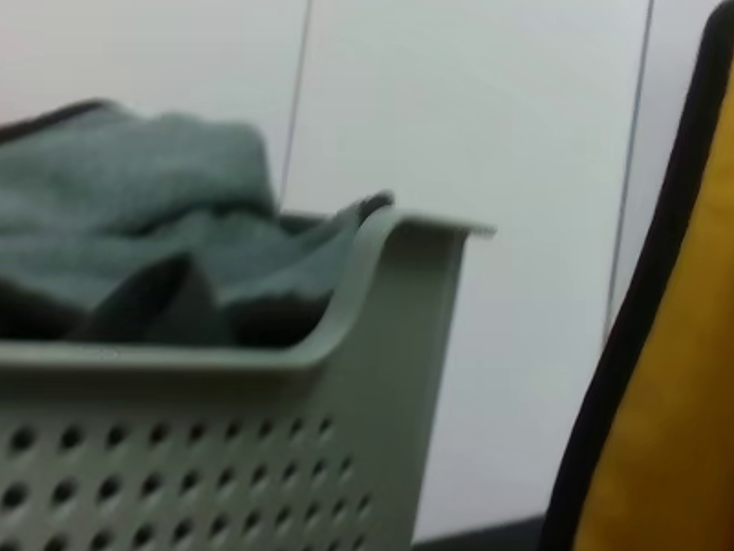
The spot at x=253, y=103 lies at roughly 57.7 centimetres from the camera.
The camera is separated from the spot at x=264, y=266 by 32.6 centimetres.
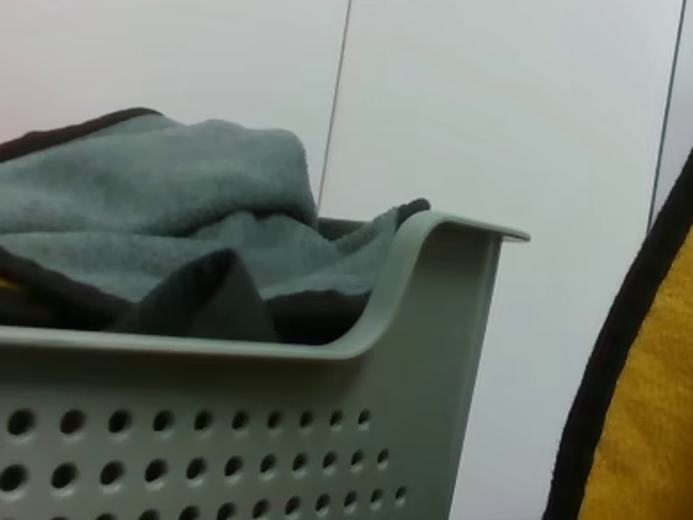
The spot at x=227, y=353 lies at roughly 22.1 centimetres from the camera.
The camera is separated from the spot at x=225, y=378 by 23.0 centimetres.
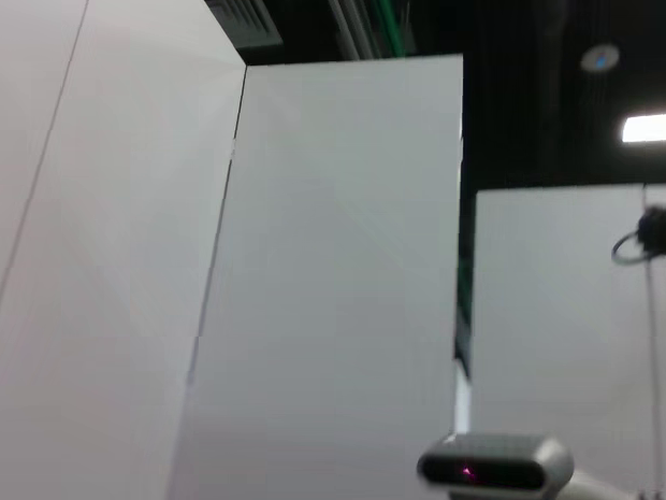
The spot at x=234, y=60 lies at roughly 116.4 centimetres from the camera.
The camera is separated from the spot at x=565, y=362 by 137.0 centimetres.
